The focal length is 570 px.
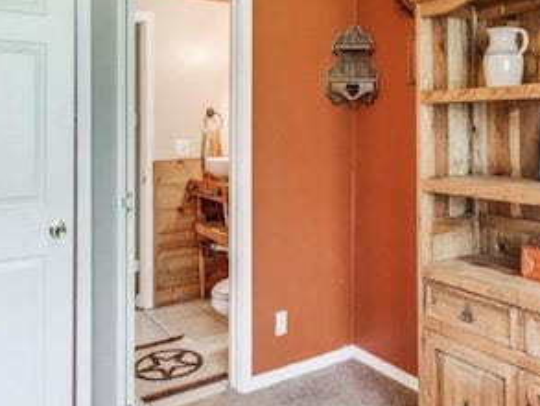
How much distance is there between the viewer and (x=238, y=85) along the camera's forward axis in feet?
9.53

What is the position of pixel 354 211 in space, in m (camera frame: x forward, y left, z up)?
(3.31, -0.50, -0.04)

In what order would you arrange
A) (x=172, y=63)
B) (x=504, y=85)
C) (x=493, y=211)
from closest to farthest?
(x=504, y=85) < (x=493, y=211) < (x=172, y=63)

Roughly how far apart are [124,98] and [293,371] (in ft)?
5.77

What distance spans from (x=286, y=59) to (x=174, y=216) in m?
1.98

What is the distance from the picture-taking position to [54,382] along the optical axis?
245 cm

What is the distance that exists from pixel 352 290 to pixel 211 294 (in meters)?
1.57

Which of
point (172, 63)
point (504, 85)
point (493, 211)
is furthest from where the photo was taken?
point (172, 63)

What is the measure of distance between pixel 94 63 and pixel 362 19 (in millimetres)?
1493

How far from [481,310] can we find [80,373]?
1649mm

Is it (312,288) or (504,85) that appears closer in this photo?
(504,85)

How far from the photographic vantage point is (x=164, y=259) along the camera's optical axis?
456cm

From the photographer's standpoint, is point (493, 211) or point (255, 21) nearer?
point (493, 211)

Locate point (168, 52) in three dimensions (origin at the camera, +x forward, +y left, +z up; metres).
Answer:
(4.45, 0.77, 1.18)

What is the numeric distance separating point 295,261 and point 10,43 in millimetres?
1737

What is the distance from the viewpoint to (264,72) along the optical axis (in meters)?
2.94

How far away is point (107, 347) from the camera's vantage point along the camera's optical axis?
250 centimetres

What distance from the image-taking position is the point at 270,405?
296 cm

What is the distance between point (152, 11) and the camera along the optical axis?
431 cm

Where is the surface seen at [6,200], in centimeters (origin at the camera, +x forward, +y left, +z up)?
(228, 97, 3)

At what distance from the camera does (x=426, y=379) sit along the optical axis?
2.36 metres

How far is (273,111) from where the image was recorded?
3.00 metres

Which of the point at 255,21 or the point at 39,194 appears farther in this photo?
the point at 255,21
